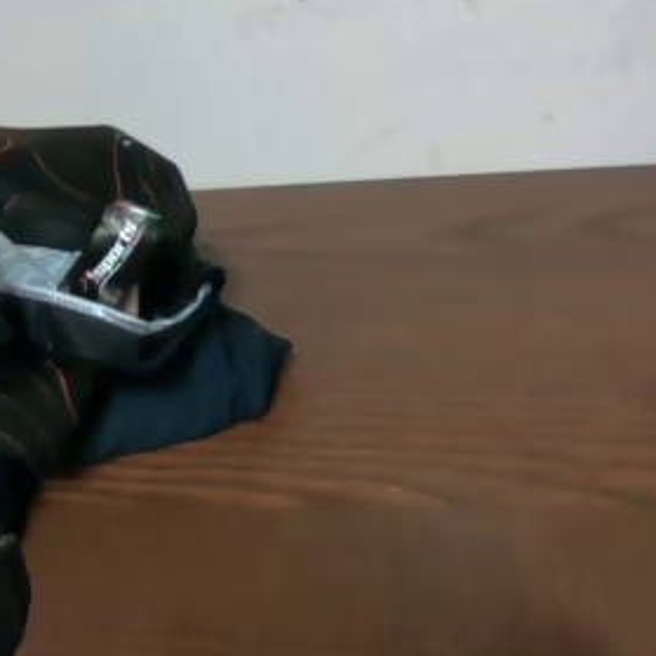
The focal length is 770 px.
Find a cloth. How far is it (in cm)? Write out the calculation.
Pixel: (165, 410)
Endpoints: (113, 457), (275, 336)
Size in the image = √((275 − 113)² + (457 − 336)²) = 202 px
Actual size ≈ 9.9 cm
Depth = focal length × actual size ÷ size in the image = 770 × 9.9 ÷ 202 = 37.7 cm
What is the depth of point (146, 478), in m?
0.36
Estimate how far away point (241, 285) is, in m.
0.51
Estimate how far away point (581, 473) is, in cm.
33.1
